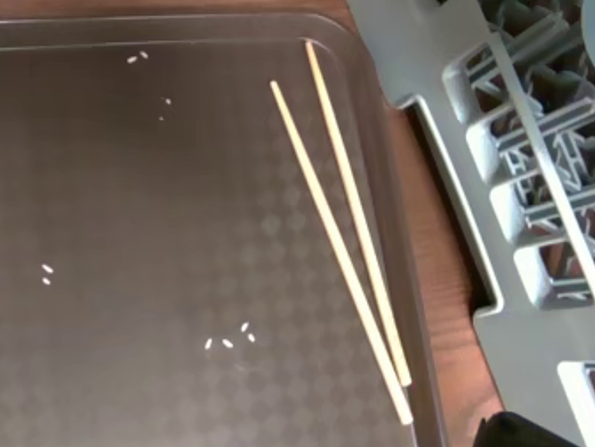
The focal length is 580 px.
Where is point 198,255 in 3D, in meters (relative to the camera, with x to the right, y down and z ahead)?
(-0.062, 0.020, 0.351)

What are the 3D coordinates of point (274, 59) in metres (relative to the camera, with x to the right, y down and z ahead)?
(-0.017, -0.111, 0.395)

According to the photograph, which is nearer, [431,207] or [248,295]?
[248,295]

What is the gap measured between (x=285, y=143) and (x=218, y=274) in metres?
0.099

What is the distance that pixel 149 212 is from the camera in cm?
34.5

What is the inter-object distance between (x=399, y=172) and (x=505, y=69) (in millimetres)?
103

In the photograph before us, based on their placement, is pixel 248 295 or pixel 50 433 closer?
pixel 50 433

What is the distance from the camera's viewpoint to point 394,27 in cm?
39.5

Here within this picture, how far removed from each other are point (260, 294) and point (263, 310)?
0.010 metres

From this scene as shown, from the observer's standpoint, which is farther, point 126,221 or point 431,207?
point 431,207

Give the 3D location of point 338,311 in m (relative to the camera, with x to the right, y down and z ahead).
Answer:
(0.024, 0.057, 0.374)

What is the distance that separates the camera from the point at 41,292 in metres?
0.314

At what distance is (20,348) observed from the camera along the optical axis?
0.304 meters

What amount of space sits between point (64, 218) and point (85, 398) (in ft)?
0.348

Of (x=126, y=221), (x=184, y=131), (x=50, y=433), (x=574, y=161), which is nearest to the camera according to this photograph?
(x=50, y=433)

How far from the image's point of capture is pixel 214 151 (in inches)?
14.47

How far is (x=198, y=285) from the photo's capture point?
1.138 ft

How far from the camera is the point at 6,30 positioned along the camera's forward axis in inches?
13.18

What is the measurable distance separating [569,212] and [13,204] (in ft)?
1.014

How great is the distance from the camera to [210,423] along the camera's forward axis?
0.333 metres

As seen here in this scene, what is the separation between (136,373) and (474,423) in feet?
0.741

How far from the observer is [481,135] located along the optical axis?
366mm

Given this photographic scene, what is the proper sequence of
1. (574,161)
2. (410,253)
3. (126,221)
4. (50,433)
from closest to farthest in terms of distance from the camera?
(50,433) → (126,221) → (410,253) → (574,161)
